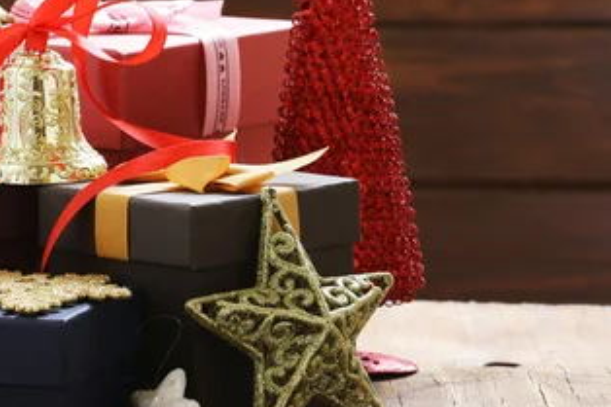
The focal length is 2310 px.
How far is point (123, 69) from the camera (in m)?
0.953
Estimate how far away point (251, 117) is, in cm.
102.1
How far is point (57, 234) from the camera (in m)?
0.897
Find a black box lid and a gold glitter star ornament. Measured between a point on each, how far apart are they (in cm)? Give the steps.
Black box lid: at (207, 221), depth ≈ 86.7 cm
Gold glitter star ornament: at (298, 332), depth ≈ 86.2 cm
Difference in the image plane ≈ 5.3 cm
Depth difference = 86.7 - 86.2 = 0.5 cm
Distance = √(difference in the image plane² + depth difference²) = √(5.3² + 0.5²) = 5.3 cm
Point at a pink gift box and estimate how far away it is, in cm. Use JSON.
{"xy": [113, 82], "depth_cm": 95.3}
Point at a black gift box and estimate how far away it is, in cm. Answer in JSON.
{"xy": [203, 267], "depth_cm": 86.7}
